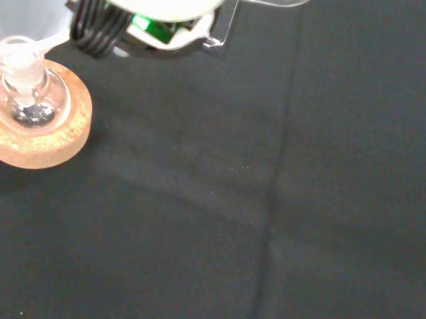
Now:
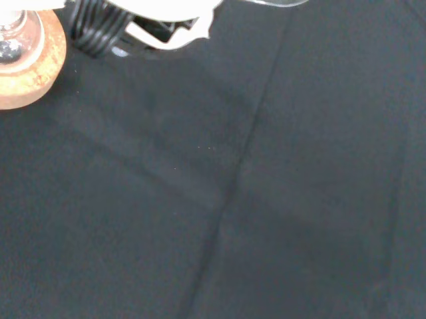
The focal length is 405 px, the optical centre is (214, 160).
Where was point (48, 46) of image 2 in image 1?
[75, 104]
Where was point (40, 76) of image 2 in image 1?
[72, 130]
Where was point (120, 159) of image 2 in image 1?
[158, 193]
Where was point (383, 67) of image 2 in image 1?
[406, 58]
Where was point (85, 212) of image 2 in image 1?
[135, 248]
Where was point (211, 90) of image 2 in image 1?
[233, 115]
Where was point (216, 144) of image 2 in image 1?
[248, 163]
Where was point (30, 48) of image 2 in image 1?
[59, 109]
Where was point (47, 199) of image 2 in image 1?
[98, 241]
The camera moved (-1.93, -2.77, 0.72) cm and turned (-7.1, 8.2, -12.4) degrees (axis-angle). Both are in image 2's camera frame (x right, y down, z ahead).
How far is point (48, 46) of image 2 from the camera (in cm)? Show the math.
Match in image 1: (75, 104)
Lens distortion: small
Without the rotation = (75, 104) rotated by (7.1, -8.2, 12.4) degrees = (24, 9)
Disparity in y = 9 − 46 = -37 px
Pixels from centre = 9 − 160 = -151 px
Depth = (focal length × move down − pixels from centre × move ahead) / disparity = (405 × (-2.77) − (-151) × 0.72) / (-37) = (-1121.85 − (-108.72)) / (-37) = -1013.13 / (-37) = 27.4 cm
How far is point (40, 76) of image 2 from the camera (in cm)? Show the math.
Match in image 1: (72, 130)
Lens distortion: small
Without the rotation = (72, 130) rotated by (7.1, -8.2, 12.4) degrees = (16, 36)
Disparity in y = 36 − 76 = -40 px
Pixels from centre = 36 − 160 = -124 px
Depth = (focal length × move down − pixels from centre × move ahead) / disparity = (405 × (-2.77) − (-124) × 0.72) / (-40) = (-1121.85 − (-89.28)) / (-40) = -1032.57 / (-40) = 25.8 cm
